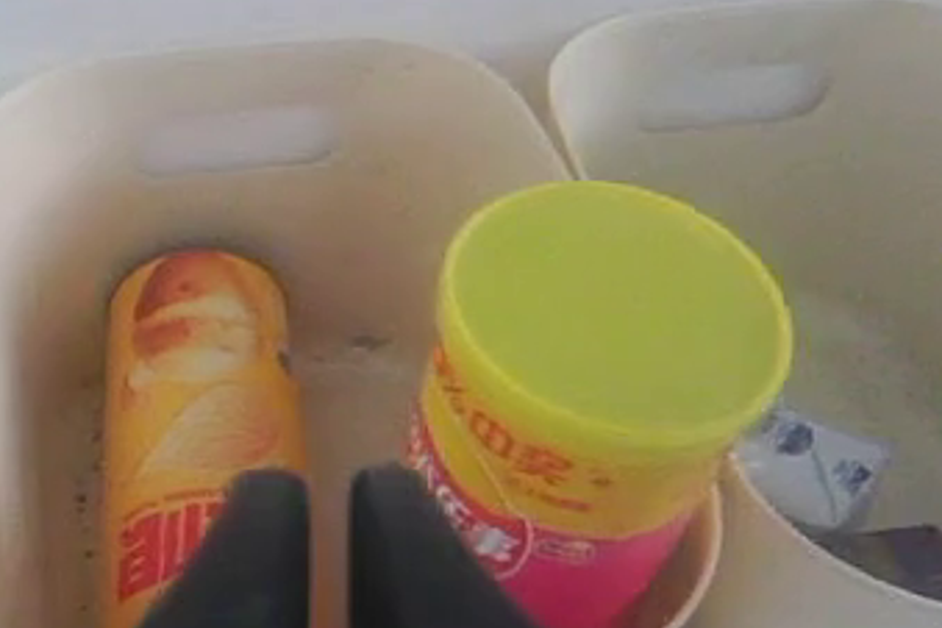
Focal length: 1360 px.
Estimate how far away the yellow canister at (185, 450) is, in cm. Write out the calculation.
Physical size ≈ 6.4 cm
Opposite edges: (104, 450), (304, 450)
Size in pixels = 304 − 104 = 200 px
Distance = focal length × physical size / size in pixels = 1360 × 6.4 / 200 = 43.5 cm
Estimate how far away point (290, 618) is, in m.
0.091
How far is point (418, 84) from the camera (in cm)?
46.1
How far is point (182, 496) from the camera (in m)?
0.403
